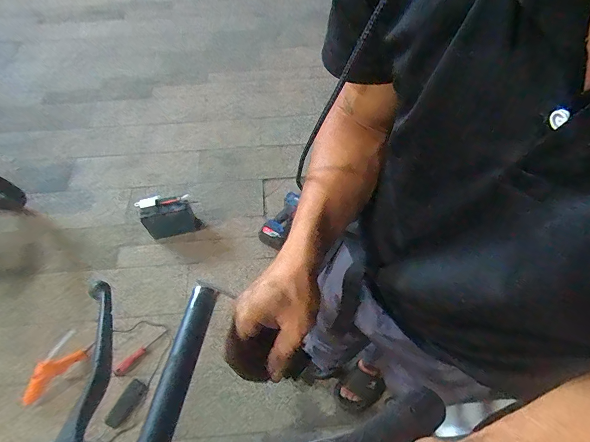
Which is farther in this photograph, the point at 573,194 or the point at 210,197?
the point at 210,197

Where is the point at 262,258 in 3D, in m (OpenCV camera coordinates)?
(-0.125, 0.144, 1.331)

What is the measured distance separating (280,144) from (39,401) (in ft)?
4.169

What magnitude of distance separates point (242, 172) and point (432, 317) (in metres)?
1.255

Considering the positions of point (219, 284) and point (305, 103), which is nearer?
point (219, 284)

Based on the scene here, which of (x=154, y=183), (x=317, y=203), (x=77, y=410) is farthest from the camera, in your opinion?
(x=154, y=183)

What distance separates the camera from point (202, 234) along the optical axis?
4.477 feet

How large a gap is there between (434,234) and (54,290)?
1.328 m

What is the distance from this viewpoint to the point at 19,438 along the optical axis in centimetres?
102.5

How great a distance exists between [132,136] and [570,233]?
1.661m

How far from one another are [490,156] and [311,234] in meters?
0.171

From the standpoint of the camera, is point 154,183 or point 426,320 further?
point 154,183

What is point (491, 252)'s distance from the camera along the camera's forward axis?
26.3 centimetres

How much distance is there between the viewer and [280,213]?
4.540ft

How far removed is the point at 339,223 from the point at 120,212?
3.921ft

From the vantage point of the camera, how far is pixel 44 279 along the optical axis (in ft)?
3.937

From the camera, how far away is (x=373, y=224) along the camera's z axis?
0.416m

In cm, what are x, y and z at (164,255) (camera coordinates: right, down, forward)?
(-48.6, 12.9, 129.9)

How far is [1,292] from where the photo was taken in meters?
1.191

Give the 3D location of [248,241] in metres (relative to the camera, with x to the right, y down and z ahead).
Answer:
(-0.182, 0.079, 1.366)

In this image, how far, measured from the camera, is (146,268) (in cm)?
127.0

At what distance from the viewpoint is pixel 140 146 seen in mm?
1544

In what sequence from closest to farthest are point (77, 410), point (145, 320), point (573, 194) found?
point (573, 194)
point (77, 410)
point (145, 320)
